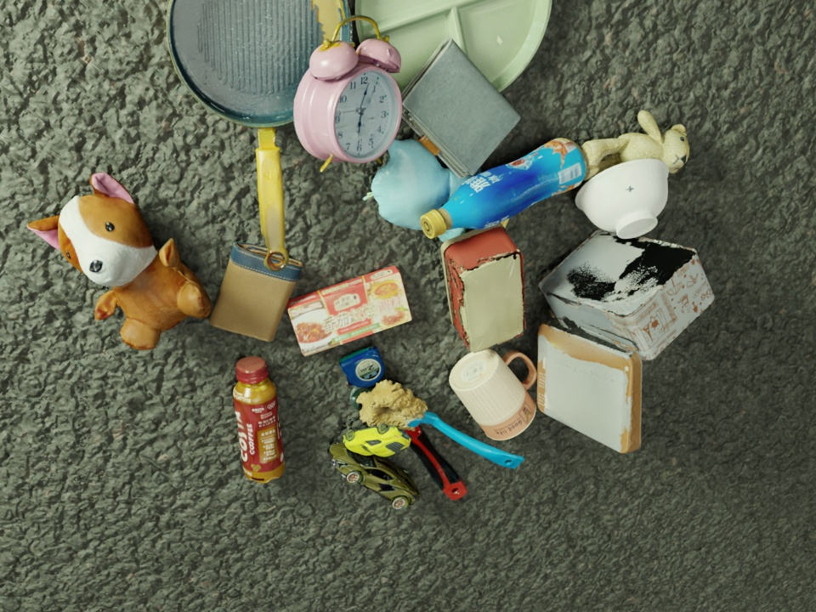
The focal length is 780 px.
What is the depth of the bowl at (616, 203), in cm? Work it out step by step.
Edges: (575, 199), (667, 199)
True size ≈ 11.6 cm
Apparent size = 667 − 575 = 92 px
Depth = focal length × true size ÷ apparent size = 780 × 11.6 ÷ 92 = 98.3 cm
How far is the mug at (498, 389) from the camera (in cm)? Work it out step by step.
Edges: (492, 349), (493, 439)
True size ≈ 12.6 cm
Apparent size = √((493 − 492)² + (439 − 349)²) = 90 px
Depth = focal length × true size ÷ apparent size = 780 × 12.6 ÷ 90 = 109.2 cm
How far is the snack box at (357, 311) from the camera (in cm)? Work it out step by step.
Edges: (294, 329), (405, 292)
True size ≈ 15.3 cm
Apparent size = √((405 − 294)² + (329 − 292)²) = 117 px
Depth = focal length × true size ÷ apparent size = 780 × 15.3 ÷ 117 = 102.0 cm
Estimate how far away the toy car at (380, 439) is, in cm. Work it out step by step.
Edges: (342, 441), (410, 441)
True size ≈ 9.3 cm
Apparent size = 410 − 342 = 68 px
Depth = focal length × true size ÷ apparent size = 780 × 9.3 ÷ 68 = 106.7 cm
